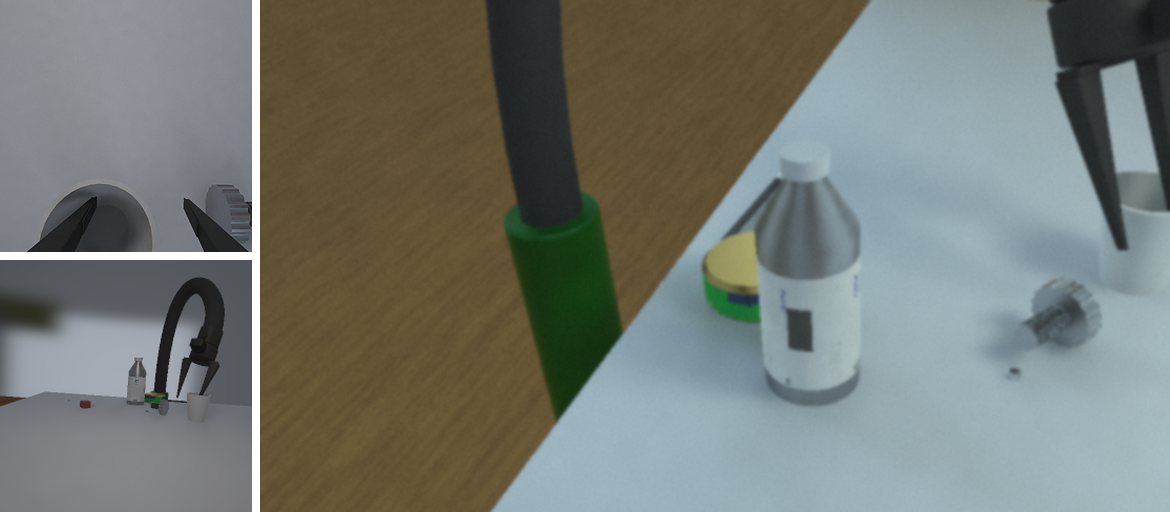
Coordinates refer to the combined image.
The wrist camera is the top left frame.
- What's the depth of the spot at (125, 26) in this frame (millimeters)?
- 278 mm
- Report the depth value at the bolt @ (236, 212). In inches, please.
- 5.7 in
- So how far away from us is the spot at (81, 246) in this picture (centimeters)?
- 16.4 cm
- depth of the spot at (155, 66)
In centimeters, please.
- 25.3 cm
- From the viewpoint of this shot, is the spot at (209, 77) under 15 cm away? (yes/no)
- No
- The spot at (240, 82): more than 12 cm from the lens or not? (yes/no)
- Yes
